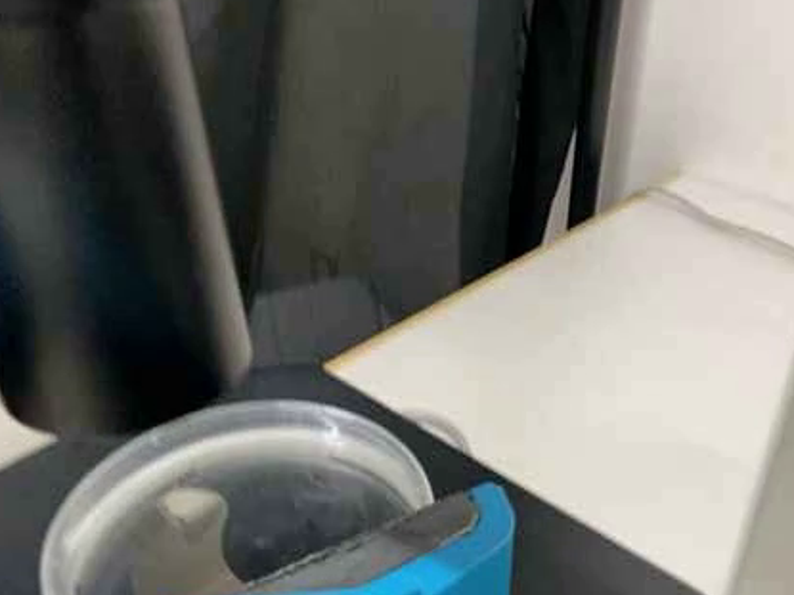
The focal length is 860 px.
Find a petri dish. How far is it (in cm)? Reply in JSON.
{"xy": [228, 492], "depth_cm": 24.9}
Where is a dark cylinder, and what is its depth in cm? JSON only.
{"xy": [41, 108], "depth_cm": 11.6}
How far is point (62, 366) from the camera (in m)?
0.14
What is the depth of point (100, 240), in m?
0.13
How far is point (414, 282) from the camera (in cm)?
100.9
